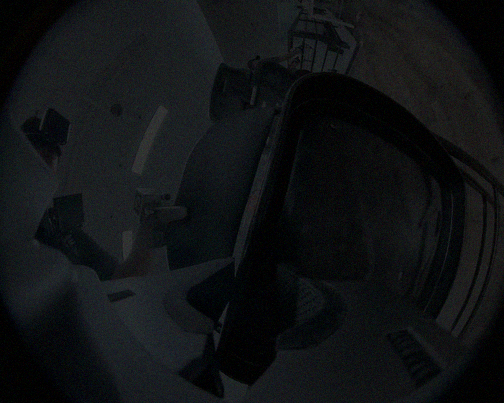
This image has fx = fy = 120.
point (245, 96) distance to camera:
48.8 centimetres.
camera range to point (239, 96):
47.8 centimetres.
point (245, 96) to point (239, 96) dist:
3.6 centimetres.
